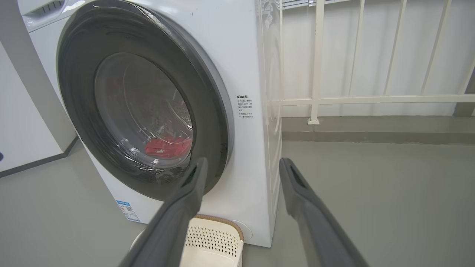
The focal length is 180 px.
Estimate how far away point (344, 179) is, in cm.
77.8
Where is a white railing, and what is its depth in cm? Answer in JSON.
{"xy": [381, 98], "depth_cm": 100.2}
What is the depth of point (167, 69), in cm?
34.3
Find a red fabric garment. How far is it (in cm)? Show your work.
Location: (167, 147)
Opposite edges: (168, 136), (168, 158)
Apparent size = 158 − 136 = 22 px
True size ≈ 6.5 cm
Distance = focal length × true size ÷ apparent size = 180 × 6.5 ÷ 22 = 53.2 cm
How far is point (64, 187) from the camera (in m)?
1.034
